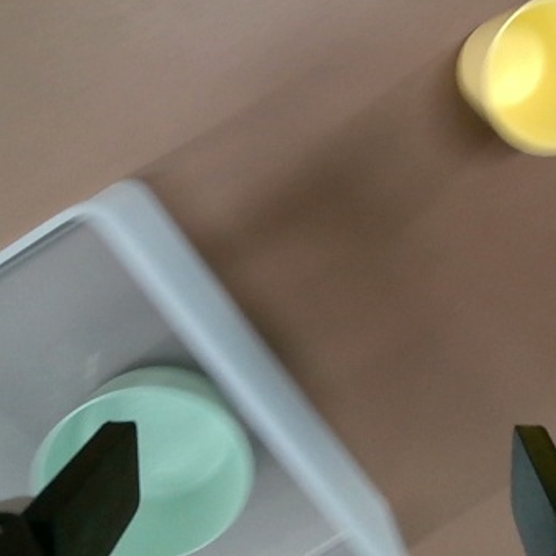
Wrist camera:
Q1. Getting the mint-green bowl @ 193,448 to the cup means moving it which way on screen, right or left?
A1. right

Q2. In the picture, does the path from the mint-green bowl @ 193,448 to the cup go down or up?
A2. up

